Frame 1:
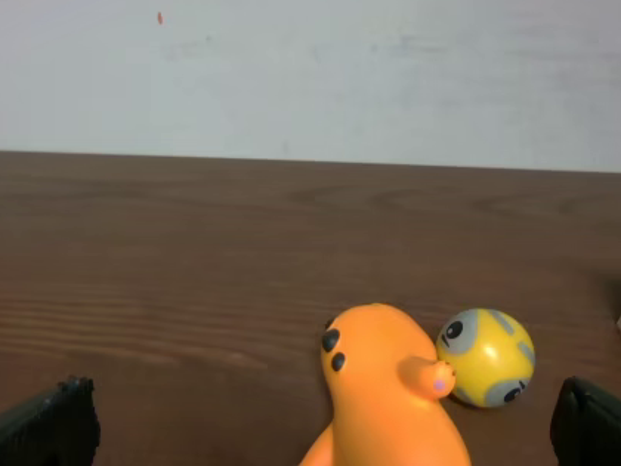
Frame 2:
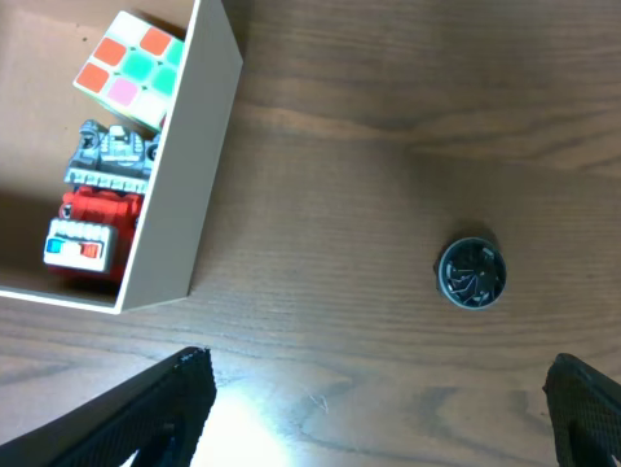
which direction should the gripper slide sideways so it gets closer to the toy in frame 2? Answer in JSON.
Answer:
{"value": "left"}
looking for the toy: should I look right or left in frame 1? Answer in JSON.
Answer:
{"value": "right"}
